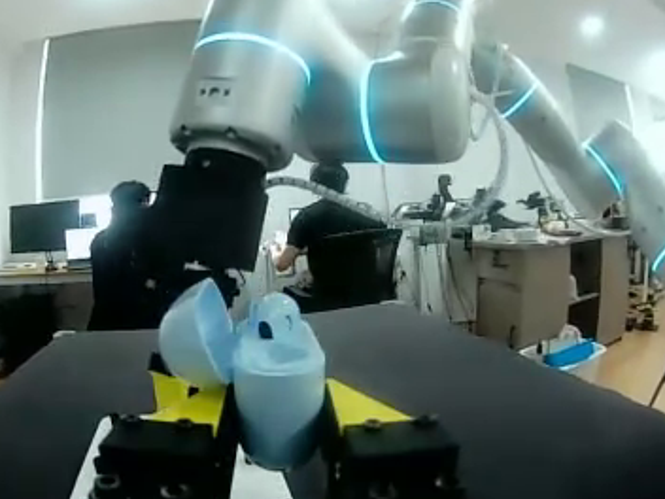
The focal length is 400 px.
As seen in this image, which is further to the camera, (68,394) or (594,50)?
(594,50)

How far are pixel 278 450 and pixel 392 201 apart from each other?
3.010 m

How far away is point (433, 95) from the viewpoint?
315mm

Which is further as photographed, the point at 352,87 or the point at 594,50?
the point at 594,50

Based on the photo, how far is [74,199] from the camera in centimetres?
218.6

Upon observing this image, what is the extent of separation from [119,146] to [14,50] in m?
1.270

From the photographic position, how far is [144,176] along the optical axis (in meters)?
2.460

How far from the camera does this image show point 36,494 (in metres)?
0.191

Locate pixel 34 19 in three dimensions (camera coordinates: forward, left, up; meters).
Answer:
(1.800, 1.971, 1.580)

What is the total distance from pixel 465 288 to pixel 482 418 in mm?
1932

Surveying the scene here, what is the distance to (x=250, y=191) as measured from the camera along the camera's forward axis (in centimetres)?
26.5

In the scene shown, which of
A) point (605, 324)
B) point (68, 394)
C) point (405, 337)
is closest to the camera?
point (68, 394)

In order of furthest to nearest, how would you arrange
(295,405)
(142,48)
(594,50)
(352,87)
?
(594,50), (142,48), (352,87), (295,405)

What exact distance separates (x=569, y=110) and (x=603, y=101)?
77.3 cm

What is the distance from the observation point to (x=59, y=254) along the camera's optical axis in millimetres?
2087

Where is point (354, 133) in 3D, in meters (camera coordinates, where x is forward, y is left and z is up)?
(0.347, -0.021, 0.104)

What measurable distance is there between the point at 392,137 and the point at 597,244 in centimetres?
205.3

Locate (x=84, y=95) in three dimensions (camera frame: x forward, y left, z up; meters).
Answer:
(2.274, 1.740, 1.103)

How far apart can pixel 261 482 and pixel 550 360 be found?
155.1cm

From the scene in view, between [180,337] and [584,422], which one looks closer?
[180,337]

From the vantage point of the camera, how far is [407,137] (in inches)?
13.27

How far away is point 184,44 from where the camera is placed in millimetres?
2459

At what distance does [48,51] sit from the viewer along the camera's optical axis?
2.148 m
